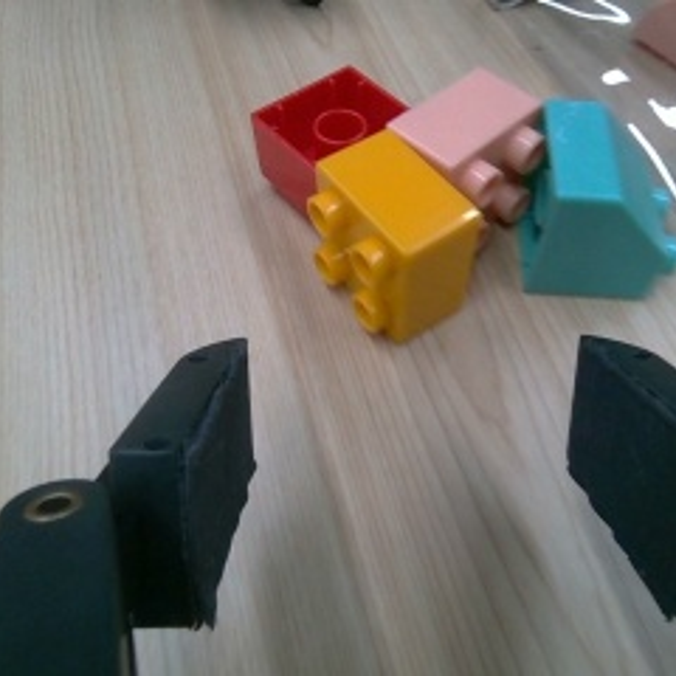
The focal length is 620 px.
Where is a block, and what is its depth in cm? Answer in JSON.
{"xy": [398, 223], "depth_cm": 11.7}
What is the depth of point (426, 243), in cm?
11.5
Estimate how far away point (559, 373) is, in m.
0.136
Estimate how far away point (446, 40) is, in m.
0.203
